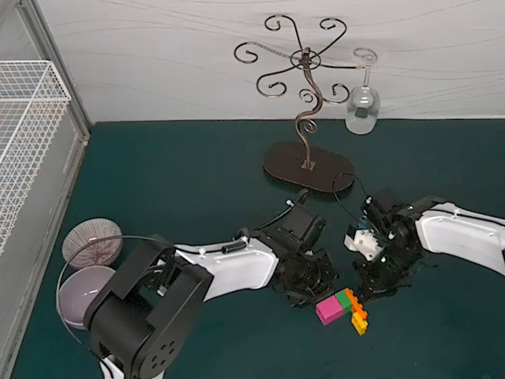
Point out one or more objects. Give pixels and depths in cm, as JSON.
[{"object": "bronze scroll glass stand", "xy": [297, 164], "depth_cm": 112.9}]
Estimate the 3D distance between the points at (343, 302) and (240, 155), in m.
0.43
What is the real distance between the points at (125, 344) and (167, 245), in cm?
10.9
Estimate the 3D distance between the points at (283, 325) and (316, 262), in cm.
14.6
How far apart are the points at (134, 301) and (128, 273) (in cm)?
3.1
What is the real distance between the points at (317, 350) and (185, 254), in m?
0.45
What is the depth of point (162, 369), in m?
0.52
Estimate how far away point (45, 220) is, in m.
1.10
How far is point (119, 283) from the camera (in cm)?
52.7
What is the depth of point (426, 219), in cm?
70.0
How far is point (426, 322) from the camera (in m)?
0.90
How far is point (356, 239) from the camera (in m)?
0.92
